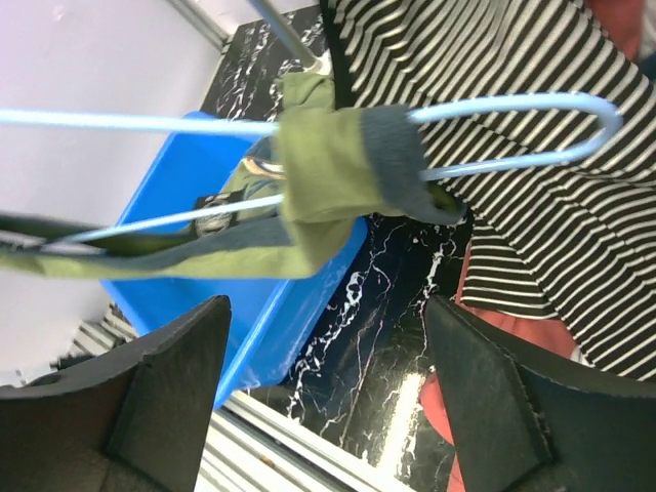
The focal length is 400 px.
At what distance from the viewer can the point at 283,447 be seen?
49.8 cm

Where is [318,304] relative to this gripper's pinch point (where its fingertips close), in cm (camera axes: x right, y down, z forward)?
(-1.5, 4.8, 34.8)

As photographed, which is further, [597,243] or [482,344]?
[597,243]

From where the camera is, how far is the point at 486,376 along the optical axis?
92mm

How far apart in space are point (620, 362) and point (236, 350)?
0.450 meters

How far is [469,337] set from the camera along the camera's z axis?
0.101 metres

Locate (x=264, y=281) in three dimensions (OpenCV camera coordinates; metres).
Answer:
(-0.100, 0.046, 0.599)

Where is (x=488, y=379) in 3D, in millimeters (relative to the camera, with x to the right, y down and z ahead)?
(35, 29, 90)

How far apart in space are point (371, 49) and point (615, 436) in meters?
0.305

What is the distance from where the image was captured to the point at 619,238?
312 millimetres

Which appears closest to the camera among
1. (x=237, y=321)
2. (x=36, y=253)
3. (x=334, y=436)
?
(x=36, y=253)

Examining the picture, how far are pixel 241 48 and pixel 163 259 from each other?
0.786 metres

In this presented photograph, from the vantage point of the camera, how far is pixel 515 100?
0.108 metres

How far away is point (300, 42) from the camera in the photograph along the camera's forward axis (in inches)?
24.22

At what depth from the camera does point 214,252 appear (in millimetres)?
237

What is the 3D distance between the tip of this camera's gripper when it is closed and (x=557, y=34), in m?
0.197

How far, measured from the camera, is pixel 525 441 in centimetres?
7.4

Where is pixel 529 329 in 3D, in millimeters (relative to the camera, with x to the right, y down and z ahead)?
(169, 68, 342)

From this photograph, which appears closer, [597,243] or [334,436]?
[597,243]

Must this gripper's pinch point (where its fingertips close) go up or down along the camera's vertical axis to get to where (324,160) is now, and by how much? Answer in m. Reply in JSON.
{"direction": "up", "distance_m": 0.047}

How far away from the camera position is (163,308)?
0.594 meters

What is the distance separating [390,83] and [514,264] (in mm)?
183

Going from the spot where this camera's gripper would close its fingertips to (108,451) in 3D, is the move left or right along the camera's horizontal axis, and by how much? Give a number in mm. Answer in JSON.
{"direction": "left", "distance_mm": 36}

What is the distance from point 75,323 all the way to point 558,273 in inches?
35.84

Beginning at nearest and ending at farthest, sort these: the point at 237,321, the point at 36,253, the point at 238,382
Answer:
1. the point at 36,253
2. the point at 238,382
3. the point at 237,321

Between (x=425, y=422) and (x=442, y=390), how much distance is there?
1.055ft
